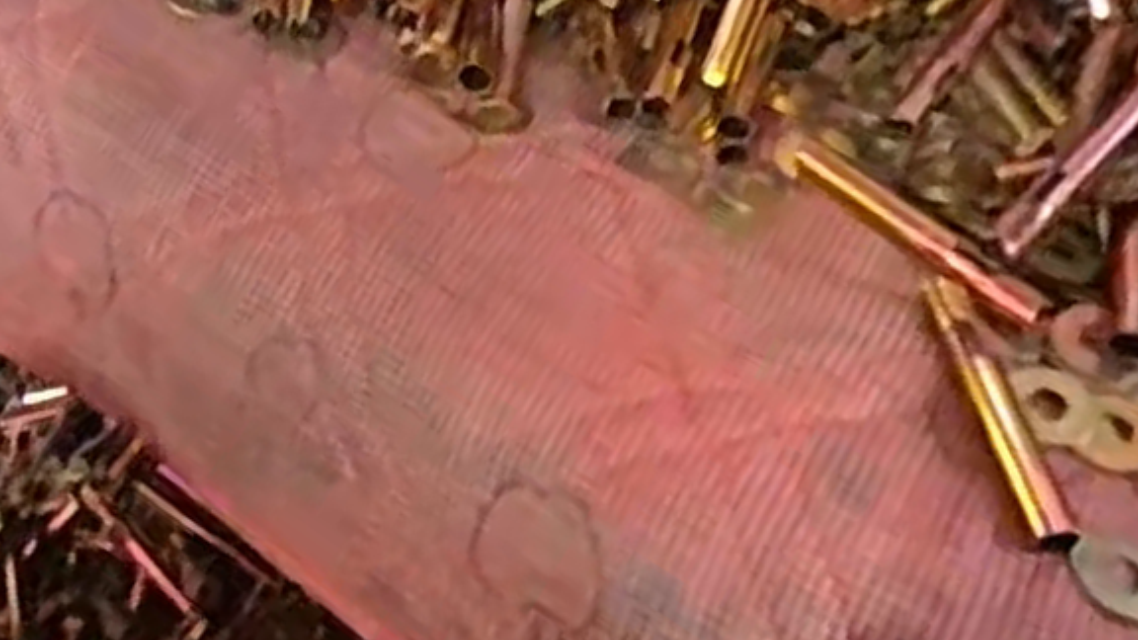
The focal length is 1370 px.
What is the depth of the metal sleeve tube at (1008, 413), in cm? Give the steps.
Edge pixels: (932, 275), (1061, 551)
Real span ≈ 7.9 cm
Apparent span = √((1061 − 932)² + (551 − 275)²) = 305 px
Distance from the camera = focal length × real span / apparent span = 1370 × 7.9 / 305 = 35.5 cm
